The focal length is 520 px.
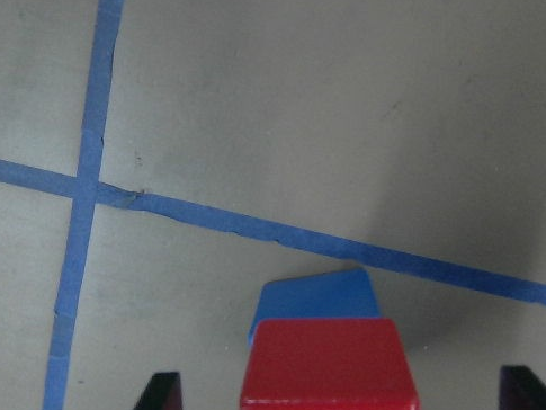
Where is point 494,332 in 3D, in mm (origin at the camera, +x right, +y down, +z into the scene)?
(101, 59, 236)

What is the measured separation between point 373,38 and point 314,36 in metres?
0.02

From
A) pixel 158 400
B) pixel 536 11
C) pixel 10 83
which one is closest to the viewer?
pixel 158 400

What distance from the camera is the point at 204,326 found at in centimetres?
24.7

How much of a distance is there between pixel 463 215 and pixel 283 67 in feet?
0.33

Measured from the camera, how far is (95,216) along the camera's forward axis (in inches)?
9.40

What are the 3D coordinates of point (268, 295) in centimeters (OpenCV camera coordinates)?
(-0.2, 3.9, 22.5)

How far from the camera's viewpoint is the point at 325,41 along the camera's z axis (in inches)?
8.38

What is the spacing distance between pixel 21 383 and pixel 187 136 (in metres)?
0.15

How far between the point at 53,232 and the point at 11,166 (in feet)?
0.11

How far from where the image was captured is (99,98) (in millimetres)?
226

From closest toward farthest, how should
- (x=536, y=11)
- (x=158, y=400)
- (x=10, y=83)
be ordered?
(x=158, y=400), (x=536, y=11), (x=10, y=83)

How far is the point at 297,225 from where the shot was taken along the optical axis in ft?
0.76

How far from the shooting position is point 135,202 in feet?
0.77

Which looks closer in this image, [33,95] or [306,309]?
[306,309]

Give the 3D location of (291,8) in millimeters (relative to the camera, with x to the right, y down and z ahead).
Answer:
(7, -80, 211)

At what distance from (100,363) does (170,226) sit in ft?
0.25

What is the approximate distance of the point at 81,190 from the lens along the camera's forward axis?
23.6 cm

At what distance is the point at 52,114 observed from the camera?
0.753 ft

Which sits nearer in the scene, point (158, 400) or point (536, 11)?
point (158, 400)

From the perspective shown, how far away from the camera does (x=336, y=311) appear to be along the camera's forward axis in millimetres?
197

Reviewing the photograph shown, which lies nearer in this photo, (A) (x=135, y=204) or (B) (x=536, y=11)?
(B) (x=536, y=11)

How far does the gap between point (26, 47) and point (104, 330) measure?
13.1cm
